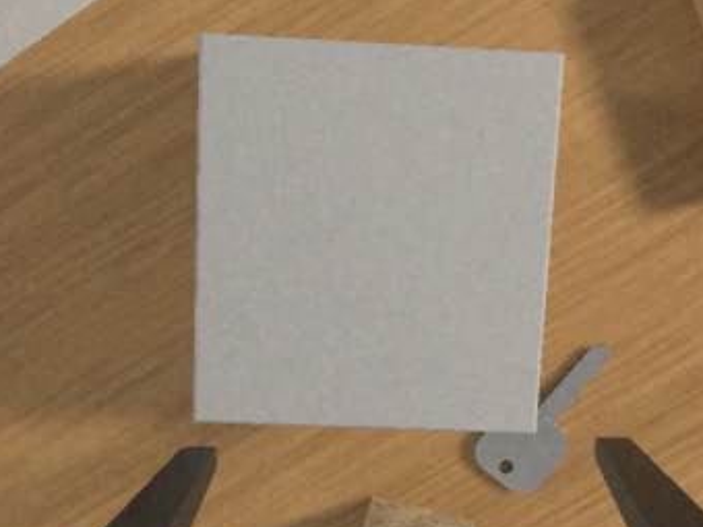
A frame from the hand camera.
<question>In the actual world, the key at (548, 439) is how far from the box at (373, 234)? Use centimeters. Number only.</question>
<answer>9.4</answer>
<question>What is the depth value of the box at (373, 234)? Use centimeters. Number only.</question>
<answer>16.1</answer>
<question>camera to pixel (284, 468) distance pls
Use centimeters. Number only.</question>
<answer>23.0</answer>
